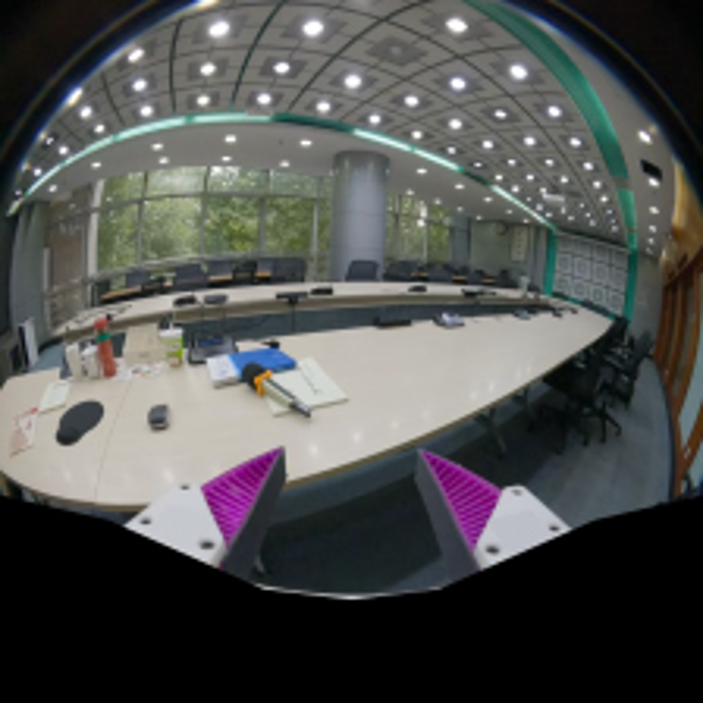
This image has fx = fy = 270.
camera range to the mouse seen at (158, 415) (cm): 55
depth of point (362, 365) (cm): 100
depth excess of point (164, 280) over the long pale table seen at (409, 393) (cm): 181
nearer item, the column seen at (359, 221) vs point (268, 293): point (268, 293)
